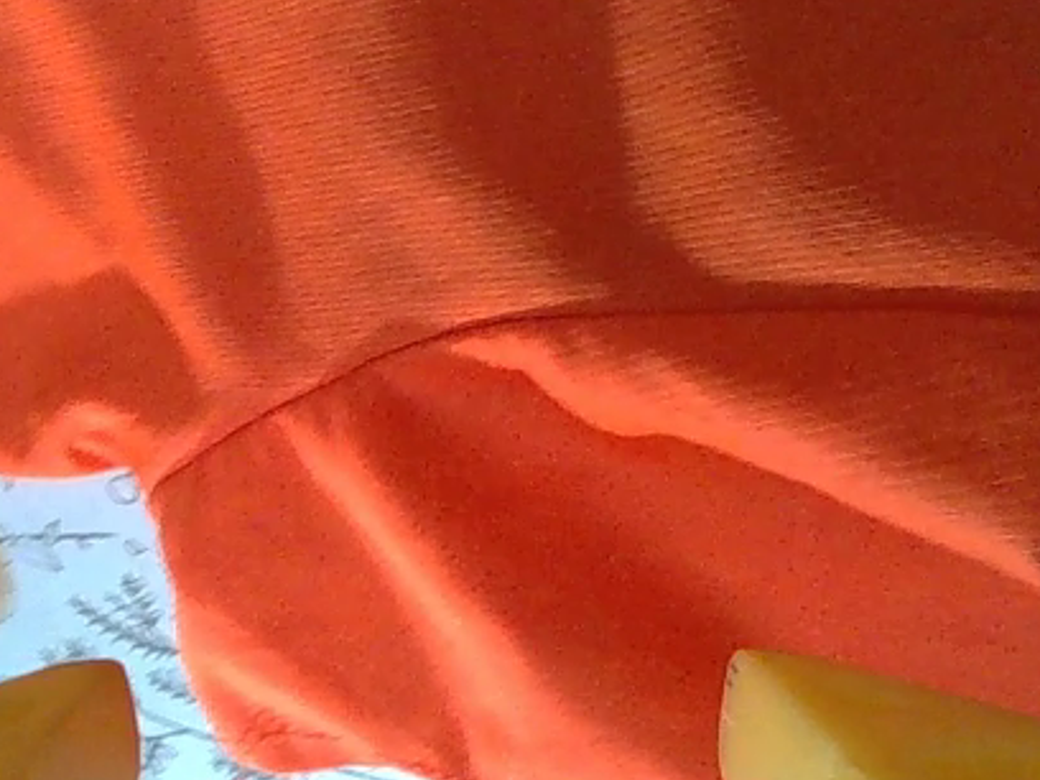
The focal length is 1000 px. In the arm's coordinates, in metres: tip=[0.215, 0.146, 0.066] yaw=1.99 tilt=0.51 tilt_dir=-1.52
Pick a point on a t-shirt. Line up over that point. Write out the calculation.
T-shirt: at (600, 187)
Spot straight below the gripper: (591, 503)
Error right in the image ≈ 0.001 m
Error up in the image ≈ 0.043 m
Image right, in the arm's axes = (cos(yaw), sin(yaw)) = (cos(1.99), sin(1.99)) = (-0.407, 0.913)
Image up, in the arm's axes = (-sin(yaw), cos(yaw)) = (-0.913, -0.407)
Move = error right * image right + error up * image up = 0.001 * (-0.407, 0.913) + 0.043 * (-0.913, -0.407) = (-0.040, -0.017) m
Target = tip + move = (0.215, 0.146) + (-0.040, -0.017) = (0.175, 0.129) m
Length of the move = sqrt((-0.040)^2 + (-0.017)^2) = 0.043 m
Already lined up (within 0.02 m)? 0.043 >= 0.02, so no
